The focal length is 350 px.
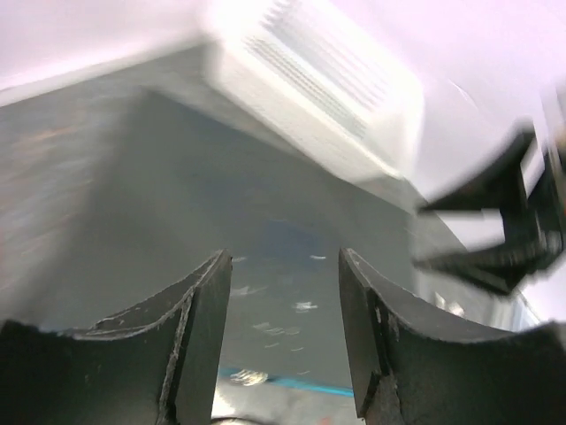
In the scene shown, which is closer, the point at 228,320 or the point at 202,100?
the point at 228,320

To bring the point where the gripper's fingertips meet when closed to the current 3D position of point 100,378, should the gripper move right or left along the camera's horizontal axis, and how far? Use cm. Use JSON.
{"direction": "left", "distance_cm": 2.6}

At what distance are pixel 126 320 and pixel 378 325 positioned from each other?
0.058m

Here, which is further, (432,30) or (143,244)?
(432,30)

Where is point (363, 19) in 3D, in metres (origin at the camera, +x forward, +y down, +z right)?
(0.638, -0.360, 0.141)

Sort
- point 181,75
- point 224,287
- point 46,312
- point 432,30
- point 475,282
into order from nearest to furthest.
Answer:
point 224,287, point 46,312, point 475,282, point 181,75, point 432,30

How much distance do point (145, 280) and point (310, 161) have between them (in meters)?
0.282

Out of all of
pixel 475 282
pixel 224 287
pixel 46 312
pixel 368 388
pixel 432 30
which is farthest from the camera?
pixel 432 30

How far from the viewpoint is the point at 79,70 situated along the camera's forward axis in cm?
42.0

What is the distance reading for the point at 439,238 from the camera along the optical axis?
2.244 feet

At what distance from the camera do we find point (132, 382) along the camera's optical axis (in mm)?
57

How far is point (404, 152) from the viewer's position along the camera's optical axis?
0.548 metres

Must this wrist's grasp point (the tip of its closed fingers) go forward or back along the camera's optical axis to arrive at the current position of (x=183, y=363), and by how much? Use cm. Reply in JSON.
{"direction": "back", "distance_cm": 6.9}

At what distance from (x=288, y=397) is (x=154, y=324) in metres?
0.371

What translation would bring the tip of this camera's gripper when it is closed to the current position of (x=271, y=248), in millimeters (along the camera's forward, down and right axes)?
(260, 22, -18)

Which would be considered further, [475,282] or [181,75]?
[181,75]

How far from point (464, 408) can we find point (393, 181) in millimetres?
659

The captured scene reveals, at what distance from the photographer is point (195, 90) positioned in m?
0.504

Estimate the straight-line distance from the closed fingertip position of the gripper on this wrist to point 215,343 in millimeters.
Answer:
48

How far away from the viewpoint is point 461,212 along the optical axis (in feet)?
1.124

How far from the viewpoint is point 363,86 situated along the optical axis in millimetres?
666

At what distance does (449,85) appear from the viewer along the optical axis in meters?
0.615

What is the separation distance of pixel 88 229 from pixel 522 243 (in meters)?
0.356

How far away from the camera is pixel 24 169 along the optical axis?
1.130 feet

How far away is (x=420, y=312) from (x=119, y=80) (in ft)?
1.575

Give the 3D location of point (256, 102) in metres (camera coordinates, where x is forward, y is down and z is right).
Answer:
(0.505, -0.163, -0.045)

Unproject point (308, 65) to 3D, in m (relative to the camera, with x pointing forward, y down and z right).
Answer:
(0.661, -0.284, 0.039)
